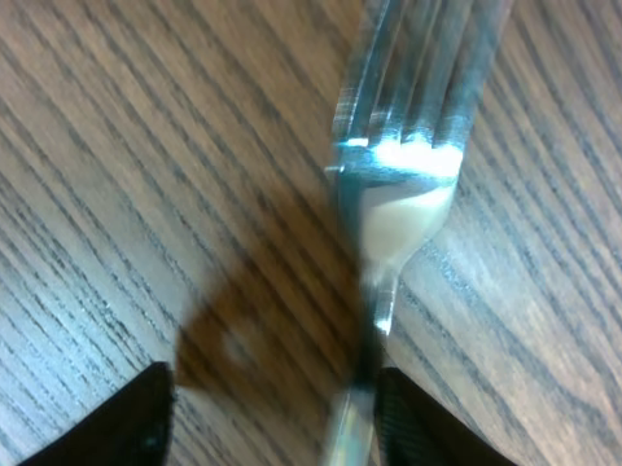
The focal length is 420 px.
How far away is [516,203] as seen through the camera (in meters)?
0.094

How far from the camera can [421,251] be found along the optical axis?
0.314 ft

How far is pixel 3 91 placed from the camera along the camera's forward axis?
0.084 metres

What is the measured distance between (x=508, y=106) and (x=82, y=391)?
0.117 m

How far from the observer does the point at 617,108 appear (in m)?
0.091

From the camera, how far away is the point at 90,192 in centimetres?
8.9

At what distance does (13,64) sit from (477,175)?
101mm

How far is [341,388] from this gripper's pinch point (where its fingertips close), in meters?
0.018

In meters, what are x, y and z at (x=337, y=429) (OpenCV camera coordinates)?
(0.006, 0.048, 0.104)

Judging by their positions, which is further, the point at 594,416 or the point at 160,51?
the point at 594,416

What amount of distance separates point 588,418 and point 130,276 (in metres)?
0.115

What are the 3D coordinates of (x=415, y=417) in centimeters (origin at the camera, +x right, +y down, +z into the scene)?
(1.7, 3.1, 7.2)

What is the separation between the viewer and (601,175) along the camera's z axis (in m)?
0.094

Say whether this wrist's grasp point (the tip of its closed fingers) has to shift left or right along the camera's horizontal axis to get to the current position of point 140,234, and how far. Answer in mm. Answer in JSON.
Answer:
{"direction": "left", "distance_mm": 30}

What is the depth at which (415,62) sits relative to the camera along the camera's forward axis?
0.087 m

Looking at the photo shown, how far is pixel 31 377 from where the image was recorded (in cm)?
9.8

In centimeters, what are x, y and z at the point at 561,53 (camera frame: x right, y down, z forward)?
(5.0, -3.6, 8.9)

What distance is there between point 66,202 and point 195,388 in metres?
0.053

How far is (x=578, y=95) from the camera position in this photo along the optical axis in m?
0.090

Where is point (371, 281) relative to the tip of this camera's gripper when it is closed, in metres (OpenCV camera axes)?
(0.022, -0.023, 0.002)

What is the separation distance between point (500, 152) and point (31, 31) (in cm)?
10.1
